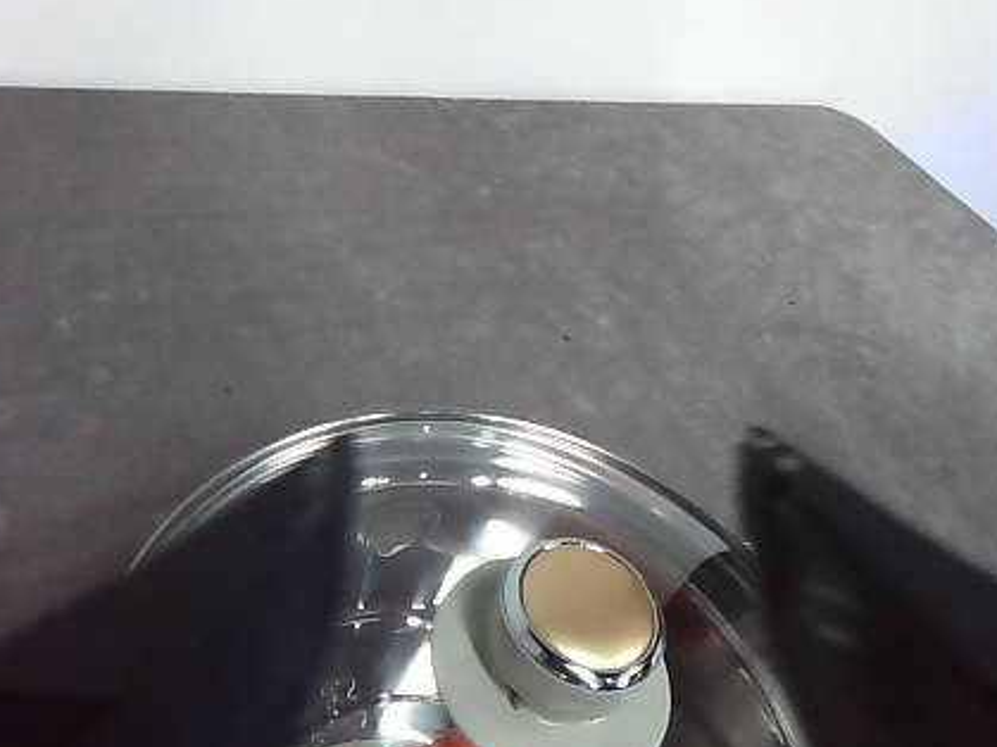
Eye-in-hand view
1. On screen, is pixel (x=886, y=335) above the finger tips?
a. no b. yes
b
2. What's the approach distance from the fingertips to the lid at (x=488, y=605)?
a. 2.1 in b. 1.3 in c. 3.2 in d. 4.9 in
d
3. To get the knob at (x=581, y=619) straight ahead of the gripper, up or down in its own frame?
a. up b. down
b
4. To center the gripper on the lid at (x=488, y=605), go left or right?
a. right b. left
b
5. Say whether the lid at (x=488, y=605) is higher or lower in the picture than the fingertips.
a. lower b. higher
a
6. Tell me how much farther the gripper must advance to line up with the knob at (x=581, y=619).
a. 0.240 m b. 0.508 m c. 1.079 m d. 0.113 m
d
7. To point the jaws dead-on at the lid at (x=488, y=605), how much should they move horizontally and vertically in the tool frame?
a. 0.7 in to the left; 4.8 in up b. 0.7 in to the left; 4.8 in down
b
